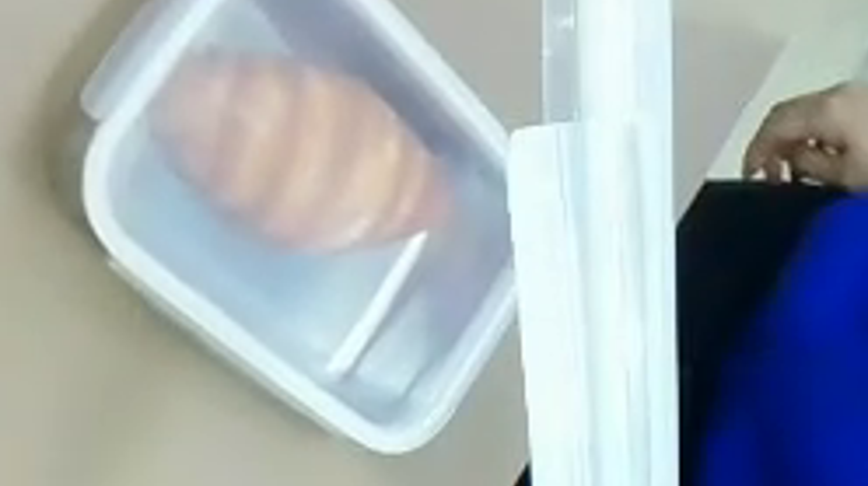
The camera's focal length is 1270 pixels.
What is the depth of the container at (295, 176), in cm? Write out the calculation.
Real span ~ 13.6 cm
Opposite edges: (203, 337), (425, 40)
Apparent span = sqrt((425 - 203)**2 + (337 - 40)**2) = 371 px
Distance = focal length * real span / apparent span = 1270 * 13.6 / 371 = 46.6 cm
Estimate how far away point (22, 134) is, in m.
0.421
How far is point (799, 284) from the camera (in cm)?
70.8
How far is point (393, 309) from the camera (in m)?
0.535
